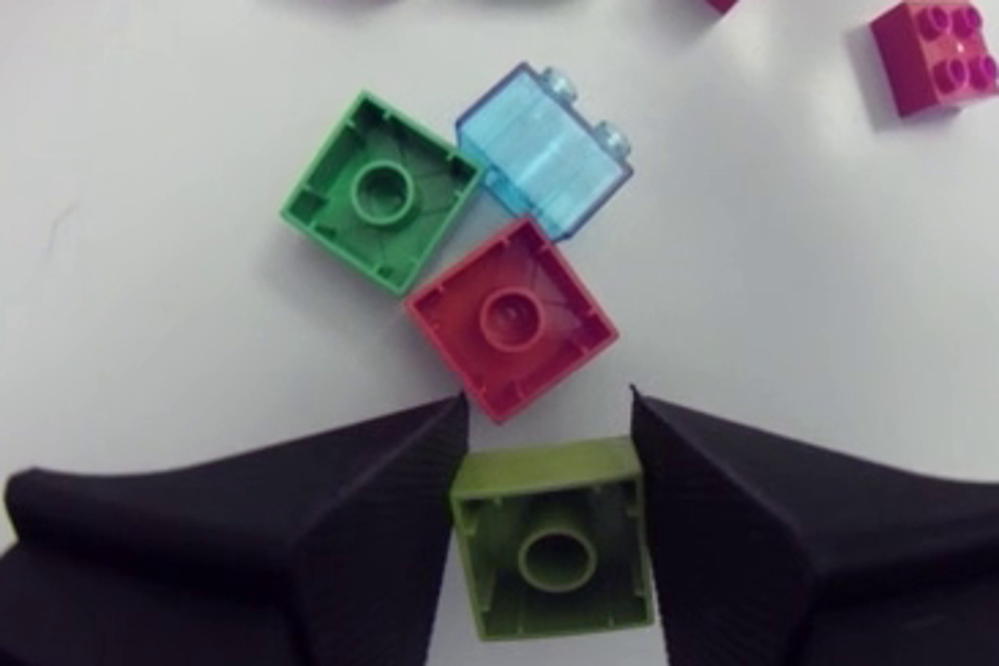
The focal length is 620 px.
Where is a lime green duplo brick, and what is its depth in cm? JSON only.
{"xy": [549, 547], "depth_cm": 9.7}
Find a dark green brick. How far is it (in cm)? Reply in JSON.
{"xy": [378, 192], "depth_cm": 13.0}
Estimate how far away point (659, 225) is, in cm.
15.2
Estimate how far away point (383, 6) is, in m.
0.147
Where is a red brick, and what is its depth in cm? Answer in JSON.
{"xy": [511, 317], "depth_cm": 12.6}
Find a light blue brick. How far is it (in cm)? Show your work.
Location: (541, 151)
Edge pixels: (487, 95), (596, 209)
Apparent size = √((596 − 487)² + (209 − 95)²) = 158 px
True size ≈ 3.1 cm
Depth = focal length × true size ÷ apparent size = 620 × 3.1 ÷ 158 = 12.2 cm
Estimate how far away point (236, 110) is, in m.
0.141
